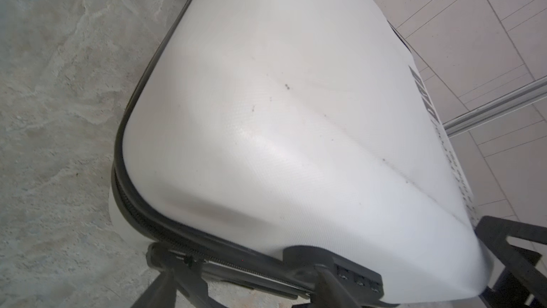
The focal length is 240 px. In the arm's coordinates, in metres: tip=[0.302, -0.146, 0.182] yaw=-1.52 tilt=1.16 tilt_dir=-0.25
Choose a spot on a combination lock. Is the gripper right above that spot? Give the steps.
Combination lock: pixel (357, 279)
Spot straight below the gripper: (131, 305)
Gap right in the image ≈ 0.076 m
Gap up in the image ≈ 0.005 m
Image right, in the arm's axes = (cos(yaw), sin(yaw)) = (cos(-1.52), sin(-1.52)) = (0.051, -0.999)
Image up, in the arm's axes = (-sin(yaw), cos(yaw)) = (0.999, 0.051)
Move = gap right × image right + gap up × image up = 0.076 × (0.051, -0.999) + 0.005 × (0.999, 0.051) = (0.009, -0.076) m
Goal = tip + move = (0.302, -0.146) + (0.009, -0.076) = (0.311, -0.222) m
Distance to move = √(0.009² + (-0.076)²) = 0.077 m
Lined up (within 0.02 m)? 0.077 ≥ 0.02, so no
